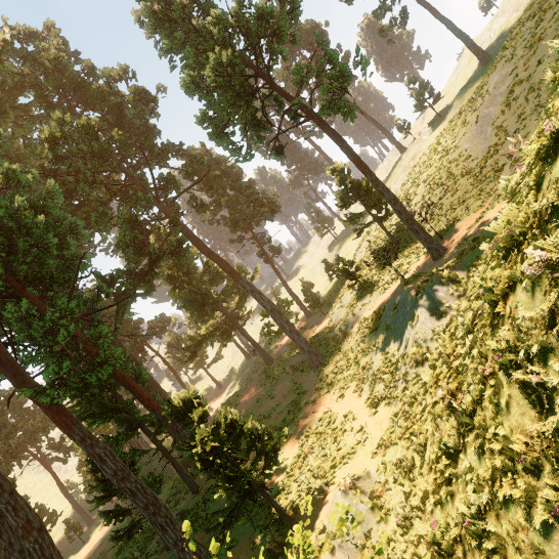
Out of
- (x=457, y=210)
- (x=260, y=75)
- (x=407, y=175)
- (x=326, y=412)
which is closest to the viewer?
(x=326, y=412)

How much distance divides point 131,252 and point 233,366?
48.1 meters

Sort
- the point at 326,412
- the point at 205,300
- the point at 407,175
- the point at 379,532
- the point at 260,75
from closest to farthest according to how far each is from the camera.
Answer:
the point at 379,532, the point at 326,412, the point at 260,75, the point at 205,300, the point at 407,175

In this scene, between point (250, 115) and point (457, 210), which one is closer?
point (250, 115)

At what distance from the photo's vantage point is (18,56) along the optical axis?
26.3 meters

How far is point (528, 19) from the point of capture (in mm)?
23624

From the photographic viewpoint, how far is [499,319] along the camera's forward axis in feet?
19.9

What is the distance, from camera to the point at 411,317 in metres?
13.7

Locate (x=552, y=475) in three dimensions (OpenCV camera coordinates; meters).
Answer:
(3.84, 2.76, 4.33)

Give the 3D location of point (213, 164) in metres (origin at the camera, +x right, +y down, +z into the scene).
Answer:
(-7.36, -13.00, 38.03)

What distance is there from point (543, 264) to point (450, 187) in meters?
24.2

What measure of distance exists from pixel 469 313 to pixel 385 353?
306 inches

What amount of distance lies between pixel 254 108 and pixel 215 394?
49.9m

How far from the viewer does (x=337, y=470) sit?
1189 cm

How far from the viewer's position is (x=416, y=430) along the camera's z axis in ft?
31.7

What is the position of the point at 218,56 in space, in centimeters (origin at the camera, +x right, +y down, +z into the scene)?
(-268, -998, 1517)

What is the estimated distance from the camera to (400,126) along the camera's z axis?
138ft

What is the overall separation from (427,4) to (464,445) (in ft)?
151

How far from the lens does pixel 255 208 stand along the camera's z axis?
37.4 metres

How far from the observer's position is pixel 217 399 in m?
52.6

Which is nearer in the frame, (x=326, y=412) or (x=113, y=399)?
(x=326, y=412)

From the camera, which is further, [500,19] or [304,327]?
[500,19]

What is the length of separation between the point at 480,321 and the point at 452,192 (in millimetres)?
20569
